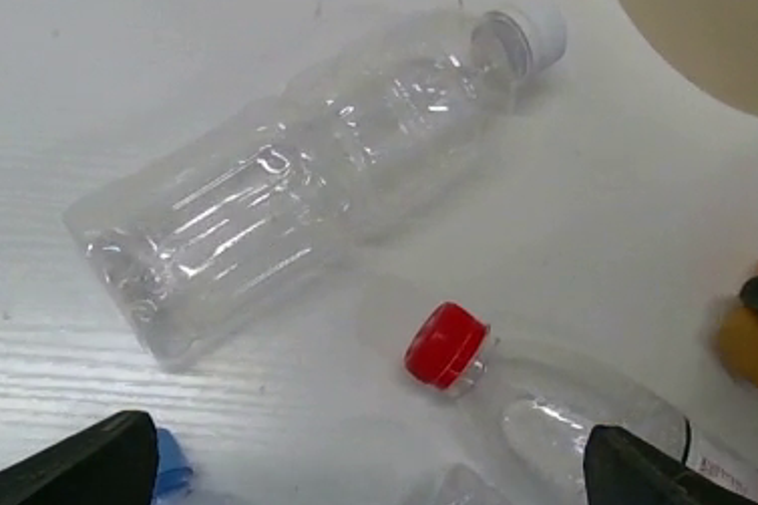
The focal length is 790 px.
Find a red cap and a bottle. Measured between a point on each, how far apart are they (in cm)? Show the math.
Red cap: pixel (445, 345), depth ≈ 29.4 cm
Bottle: pixel (226, 224), depth ≈ 32.2 cm
Offset in the image plane ≈ 10.0 cm
Depth offset = 32.2 - 29.4 = 2.8 cm
Distance = √(offset in the image plane² + depth offset²) = √(10.0² + 2.8²) = 10.4 cm
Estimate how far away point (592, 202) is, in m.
0.360
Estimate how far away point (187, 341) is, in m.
0.313
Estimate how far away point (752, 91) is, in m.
0.371
